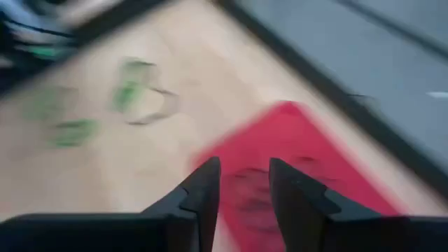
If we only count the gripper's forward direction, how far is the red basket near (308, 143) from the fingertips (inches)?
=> Roughly 5.4 inches ahead of the tips.
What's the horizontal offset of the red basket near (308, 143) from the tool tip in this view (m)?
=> Approximately 0.083 metres right.
